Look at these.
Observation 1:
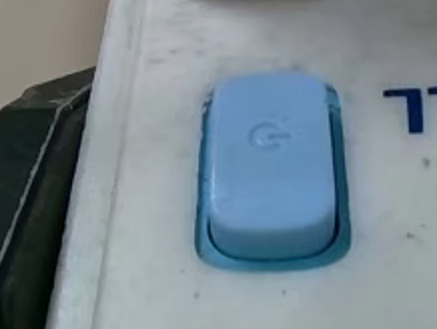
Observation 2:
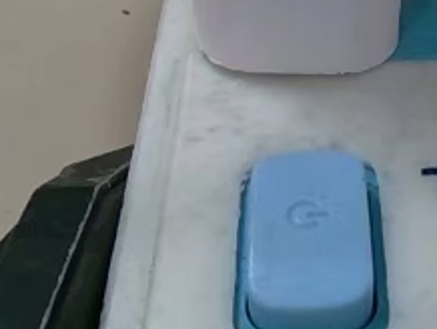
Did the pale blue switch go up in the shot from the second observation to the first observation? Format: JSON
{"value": "yes"}
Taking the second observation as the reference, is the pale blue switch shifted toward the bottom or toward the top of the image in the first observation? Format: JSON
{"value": "toward the top"}
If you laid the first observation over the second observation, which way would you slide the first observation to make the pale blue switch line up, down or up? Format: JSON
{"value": "down"}
